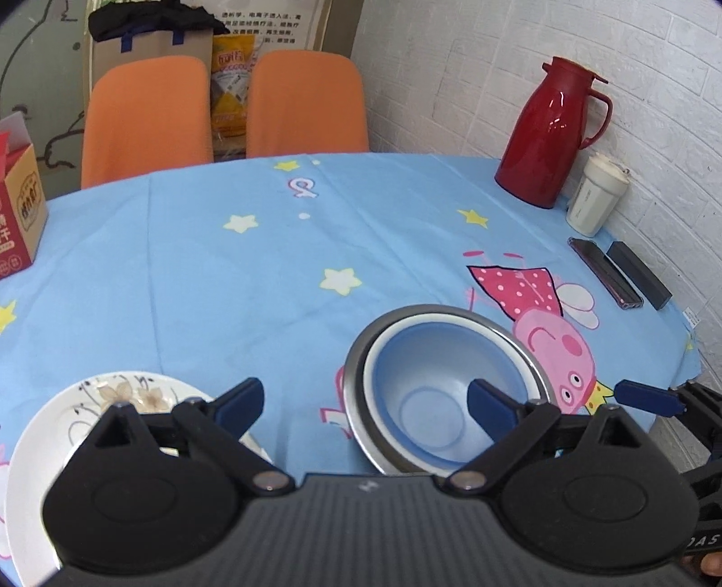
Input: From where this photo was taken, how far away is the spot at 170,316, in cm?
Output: It's about 23.8 centimetres away.
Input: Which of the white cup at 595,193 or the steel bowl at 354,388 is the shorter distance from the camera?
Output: The steel bowl, it seems.
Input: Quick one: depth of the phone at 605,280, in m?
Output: Maybe 0.422 metres.
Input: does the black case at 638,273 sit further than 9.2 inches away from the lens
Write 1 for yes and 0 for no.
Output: 1
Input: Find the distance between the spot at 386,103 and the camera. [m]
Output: Its depth is about 1.049 metres.
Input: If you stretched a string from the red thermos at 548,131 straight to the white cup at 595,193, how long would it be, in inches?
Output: It comes to 5.5 inches.
